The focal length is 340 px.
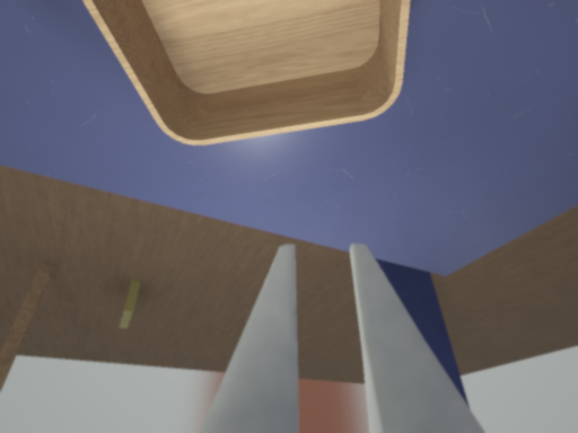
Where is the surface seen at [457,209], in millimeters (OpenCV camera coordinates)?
(304, -13, 618)

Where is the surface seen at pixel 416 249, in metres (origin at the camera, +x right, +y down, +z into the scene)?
(0.271, 0.071, 0.732)

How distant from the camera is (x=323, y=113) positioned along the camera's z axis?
0.356 metres

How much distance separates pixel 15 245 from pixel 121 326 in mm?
827

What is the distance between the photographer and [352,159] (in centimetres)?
51.3

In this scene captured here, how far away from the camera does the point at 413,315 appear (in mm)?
1780

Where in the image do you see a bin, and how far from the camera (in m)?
(257, 62), 0.385 m

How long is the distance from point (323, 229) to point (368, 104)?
343 millimetres

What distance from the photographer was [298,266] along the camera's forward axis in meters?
2.146

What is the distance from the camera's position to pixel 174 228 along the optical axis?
5.841 ft

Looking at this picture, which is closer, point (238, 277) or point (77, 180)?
point (77, 180)

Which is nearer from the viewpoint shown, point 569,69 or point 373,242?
point 569,69

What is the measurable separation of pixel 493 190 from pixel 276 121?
1.382 feet

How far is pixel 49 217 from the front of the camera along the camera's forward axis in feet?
5.515

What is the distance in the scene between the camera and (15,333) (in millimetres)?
1795

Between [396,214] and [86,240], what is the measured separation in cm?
179.0

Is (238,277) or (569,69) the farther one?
(238,277)

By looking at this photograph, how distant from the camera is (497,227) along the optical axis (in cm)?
66.8
